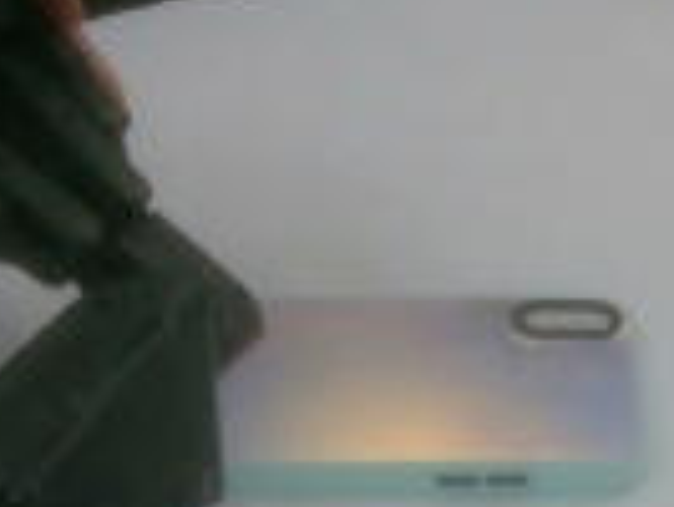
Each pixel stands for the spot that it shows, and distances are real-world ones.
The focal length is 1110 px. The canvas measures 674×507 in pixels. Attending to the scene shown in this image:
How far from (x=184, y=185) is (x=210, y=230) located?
1.48 inches

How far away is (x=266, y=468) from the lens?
0.961 feet

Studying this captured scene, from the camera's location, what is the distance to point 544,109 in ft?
1.509

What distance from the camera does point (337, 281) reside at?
371 millimetres

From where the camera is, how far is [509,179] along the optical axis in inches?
16.25

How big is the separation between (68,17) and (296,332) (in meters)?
0.113

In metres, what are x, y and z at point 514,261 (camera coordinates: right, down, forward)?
(0.060, 0.003, 0.368)

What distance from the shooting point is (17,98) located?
27.6 cm

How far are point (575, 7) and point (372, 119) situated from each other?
0.489ft

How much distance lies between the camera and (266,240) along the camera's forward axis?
395 millimetres

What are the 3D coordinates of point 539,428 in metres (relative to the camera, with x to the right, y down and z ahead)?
(0.055, 0.047, 0.294)

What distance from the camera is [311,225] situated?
1.314 ft

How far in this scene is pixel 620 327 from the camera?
0.325 metres

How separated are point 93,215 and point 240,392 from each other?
0.073 m

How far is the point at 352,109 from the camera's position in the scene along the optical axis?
47.8cm

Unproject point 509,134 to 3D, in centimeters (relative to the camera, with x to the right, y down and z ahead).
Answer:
(7.1, -4.8, 44.3)
